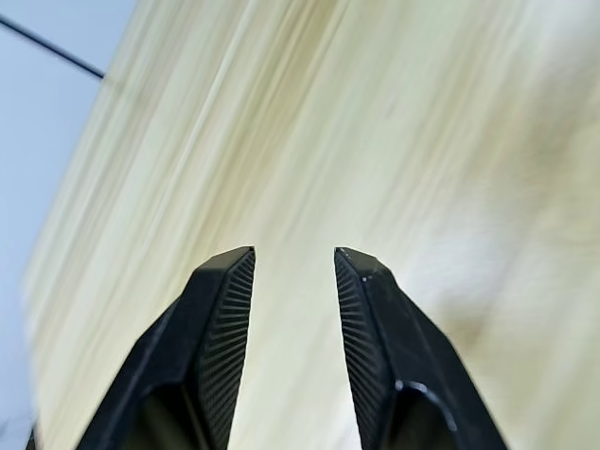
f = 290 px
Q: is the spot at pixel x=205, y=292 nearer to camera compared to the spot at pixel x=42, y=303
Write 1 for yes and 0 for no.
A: 1
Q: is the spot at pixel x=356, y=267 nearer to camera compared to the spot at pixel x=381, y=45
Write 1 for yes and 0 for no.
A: 1
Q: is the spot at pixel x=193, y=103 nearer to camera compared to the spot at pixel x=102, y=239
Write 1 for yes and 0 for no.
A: 1
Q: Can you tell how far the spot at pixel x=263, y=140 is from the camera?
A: From where the picture was taken, the spot at pixel x=263, y=140 is about 221mm away.
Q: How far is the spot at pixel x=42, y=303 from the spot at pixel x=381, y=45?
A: The direct distance between the spot at pixel x=42, y=303 and the spot at pixel x=381, y=45 works out to 628mm.
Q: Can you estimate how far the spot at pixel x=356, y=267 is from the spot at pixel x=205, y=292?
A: The spot at pixel x=205, y=292 and the spot at pixel x=356, y=267 are 38mm apart.
